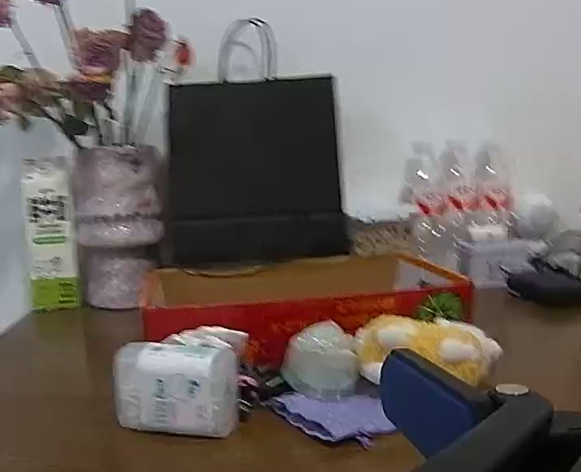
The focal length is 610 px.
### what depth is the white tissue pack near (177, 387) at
Maybe 41.4 cm.

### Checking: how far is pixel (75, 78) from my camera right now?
72.8 cm from the camera.

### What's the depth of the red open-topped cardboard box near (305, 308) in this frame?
56.4 cm from the camera.

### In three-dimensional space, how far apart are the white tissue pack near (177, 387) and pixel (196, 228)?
Looks like 46.5 cm.

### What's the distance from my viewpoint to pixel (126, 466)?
38.1 cm from the camera.

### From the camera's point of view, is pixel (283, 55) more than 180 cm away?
no

